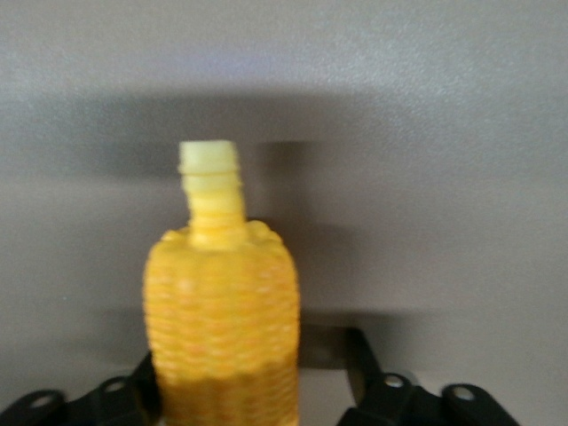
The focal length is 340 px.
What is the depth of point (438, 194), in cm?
12.6
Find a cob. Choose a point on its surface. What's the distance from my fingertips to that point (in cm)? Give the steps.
Where the fingertips would meet: pixel (263, 339), depth ≈ 16.4 cm
Cob: pixel (223, 329), depth ≈ 10.0 cm
Ahead = object depth − fingertip depth = 10.0 − 16.4 = -6.4 cm
Right of the fingertips ≈ -0.8 cm
Down from the fingertips ≈ -2.6 cm
Straight-line distance = √(ahead² + right² + down²) = √((-6.4)² + (-0.8)² + (-2.6)²) = 7.0 cm
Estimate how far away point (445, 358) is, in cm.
14.6
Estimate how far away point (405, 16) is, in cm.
11.0
